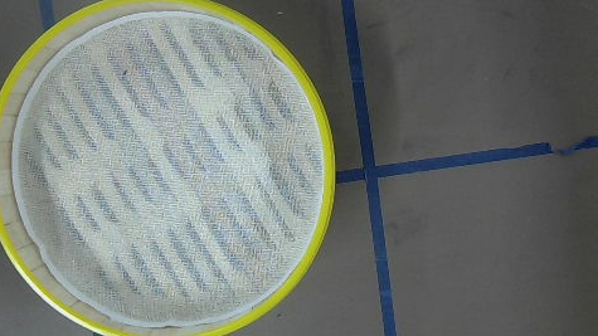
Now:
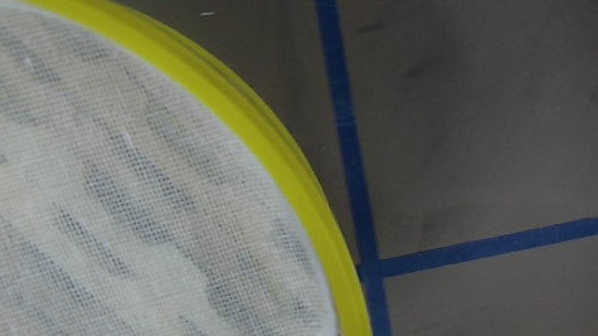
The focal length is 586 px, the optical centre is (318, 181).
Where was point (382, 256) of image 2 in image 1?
[377, 163]
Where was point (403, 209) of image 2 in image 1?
[390, 135]
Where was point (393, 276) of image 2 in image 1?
[383, 177]
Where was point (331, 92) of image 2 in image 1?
[350, 62]
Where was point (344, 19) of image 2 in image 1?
[359, 20]
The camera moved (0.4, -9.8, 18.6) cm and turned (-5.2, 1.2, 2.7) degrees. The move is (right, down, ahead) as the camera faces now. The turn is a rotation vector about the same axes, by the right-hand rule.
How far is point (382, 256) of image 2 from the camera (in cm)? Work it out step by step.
In image 1: (377, 163)
Lens distortion: small
Corrected for the turn = (377, 163) rotated by (5.2, -1.2, -2.7) degrees = (363, 107)
Parallax in y = 107 − 256 = -149 px
Pixels from centre = 107 − 181 = -74 px
Depth = (focal length × move down − pixels from centre × move ahead) ÷ parallax = (586 × (-9.8) − (-74) × 18.6) ÷ (-149) = (-5742.8 − (-1376.4)) ÷ (-149) = -4366.4 ÷ (-149) = 29.3 cm
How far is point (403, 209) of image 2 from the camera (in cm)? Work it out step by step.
In image 1: (390, 135)
Lens distortion: small
Corrected for the turn = (390, 135) rotated by (5.2, -1.2, -2.7) degrees = (375, 78)
Parallax in y = 78 − 209 = -131 px
Pixels from centre = 78 − 181 = -103 px
Depth = (focal length × move down − pixels from centre × move ahead) ÷ parallax = (586 × (-9.8) − (-103) × 18.6) ÷ (-131) = (-5742.8 − (-1915.8)) ÷ (-131) = -3827 ÷ (-131) = 29.2 cm
